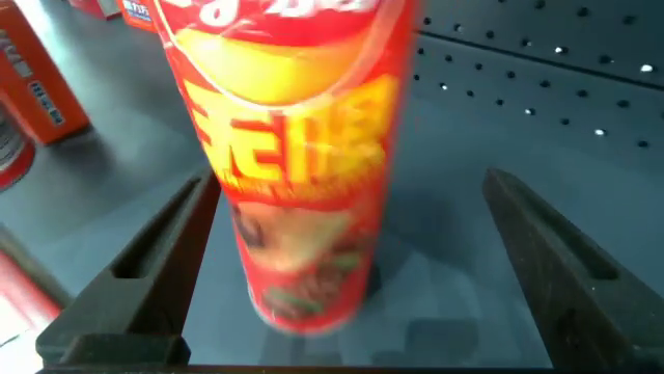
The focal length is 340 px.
Find the depth of the spot at pixel (292,320). Use centimetres. Answer in a sentence.
The spot at pixel (292,320) appears at a camera distance of 15.3 cm.
Checking: how far is the spot at pixel (95,123) from my camera right now? Use centimetres. Answer in a sentence.
The estimated depth of the spot at pixel (95,123) from the camera is 29.8 cm.
Give an estimate of the distance between the spot at pixel (95,123) and the spot at pixel (343,250). Use centimetres. Answer in a sentence.
The estimated distance from the spot at pixel (343,250) to the spot at pixel (95,123) is 28.6 cm.
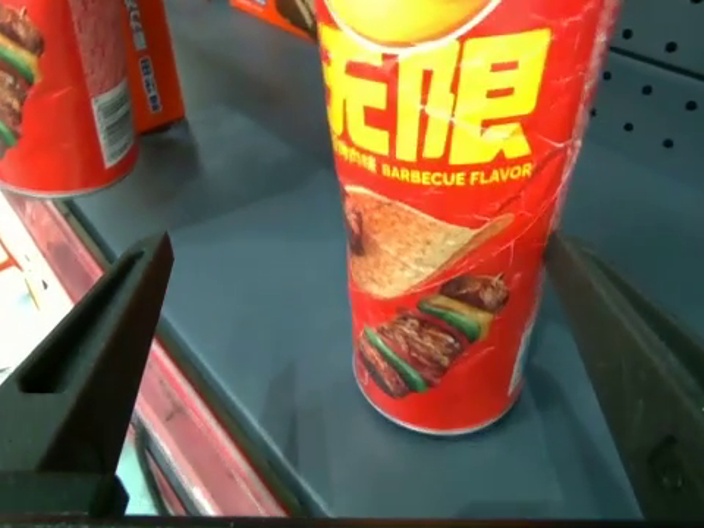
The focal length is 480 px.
Find the depth of the spot at pixel (393,349). Use centimetres. Answer in a sentence.
The spot at pixel (393,349) appears at a camera distance of 14.9 cm.
Checking: how far is the spot at pixel (329,386) from my camera right now? Use centimetres. Answer in a sentence.
The estimated depth of the spot at pixel (329,386) from the camera is 19.3 cm.
Give an estimate of the distance between the spot at pixel (280,314) and the spot at pixel (329,386). Use centimetres. Answer in a sentence.
The estimated distance from the spot at pixel (329,386) to the spot at pixel (280,314) is 4.2 cm.
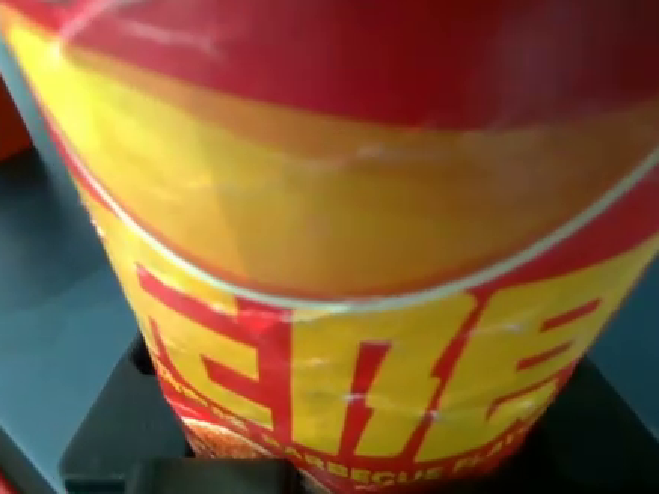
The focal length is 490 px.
Find the depth of the spot at pixel (42,216). Use centimetres. Answer in a sentence.
The spot at pixel (42,216) appears at a camera distance of 22.3 cm.
Checking: how far is the spot at pixel (36,151) from my camera right now? Use centimetres. Answer in a sentence.
The estimated depth of the spot at pixel (36,151) from the camera is 25.5 cm.
Give an estimate of the distance between the spot at pixel (55,426) and the spot at pixel (658,378). Use centimetres. Answer in a sentence.
The estimated distance from the spot at pixel (658,378) to the spot at pixel (55,426) is 20.0 cm.
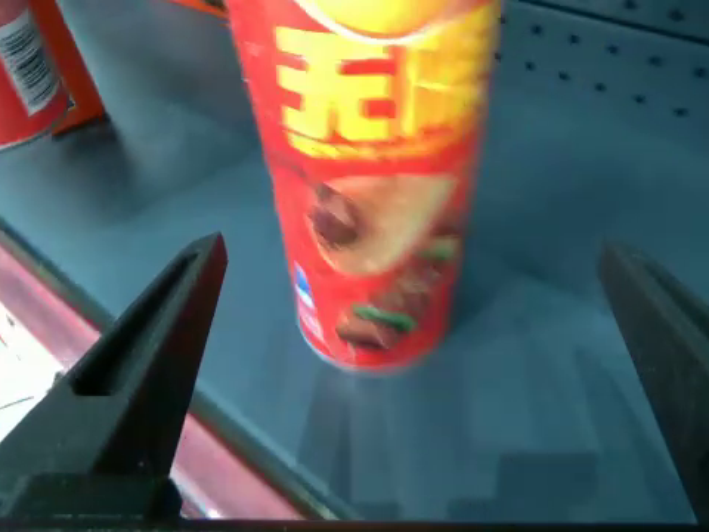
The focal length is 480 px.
Find the depth of the spot at pixel (237,404). Use centimetres. Answer in a sentence.
The spot at pixel (237,404) appears at a camera distance of 19.1 cm.
Checking: how far is the spot at pixel (582,405) from my camera right now? Use centimetres. Answer in a sentence.
The estimated depth of the spot at pixel (582,405) from the camera is 17.9 cm.
Give an estimate of the distance between the spot at pixel (415,303) and the spot at pixel (414,263). Use centimetres. Answer in a sentence.
The estimated distance from the spot at pixel (414,263) to the spot at pixel (415,303) is 2.1 cm.
